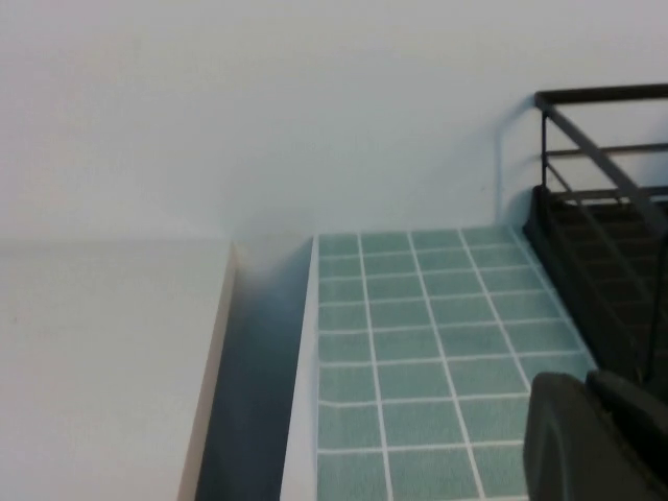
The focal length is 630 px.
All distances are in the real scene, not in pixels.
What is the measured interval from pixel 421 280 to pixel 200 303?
8.63 inches

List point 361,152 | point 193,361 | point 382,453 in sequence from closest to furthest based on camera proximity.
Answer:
point 382,453, point 193,361, point 361,152

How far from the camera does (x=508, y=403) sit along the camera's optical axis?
452 millimetres

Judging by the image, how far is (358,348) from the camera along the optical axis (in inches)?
20.80

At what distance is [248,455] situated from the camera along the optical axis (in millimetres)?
888

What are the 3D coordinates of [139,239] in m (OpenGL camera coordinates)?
(-0.233, 0.021, -0.754)

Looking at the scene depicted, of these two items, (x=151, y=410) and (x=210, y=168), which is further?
(x=210, y=168)

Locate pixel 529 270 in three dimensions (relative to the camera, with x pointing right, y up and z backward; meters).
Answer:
(0.193, -0.014, -0.637)

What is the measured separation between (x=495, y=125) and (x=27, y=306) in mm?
516

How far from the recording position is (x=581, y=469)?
8.1 centimetres

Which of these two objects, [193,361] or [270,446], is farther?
[270,446]

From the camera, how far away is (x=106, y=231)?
2.464 ft

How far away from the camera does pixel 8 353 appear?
1.844 feet

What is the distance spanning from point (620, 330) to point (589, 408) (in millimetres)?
408

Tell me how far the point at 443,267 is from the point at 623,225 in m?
0.189

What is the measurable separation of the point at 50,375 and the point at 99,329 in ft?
0.235

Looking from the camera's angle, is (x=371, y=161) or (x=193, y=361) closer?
(x=193, y=361)

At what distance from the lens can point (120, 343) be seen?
567mm

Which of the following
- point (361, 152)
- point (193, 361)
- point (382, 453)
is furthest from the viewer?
point (361, 152)

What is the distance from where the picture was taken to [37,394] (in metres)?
0.506

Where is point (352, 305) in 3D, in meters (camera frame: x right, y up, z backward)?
(0.015, -0.046, -0.595)

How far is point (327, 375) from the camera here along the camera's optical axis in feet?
1.621

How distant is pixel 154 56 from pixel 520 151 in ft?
1.311
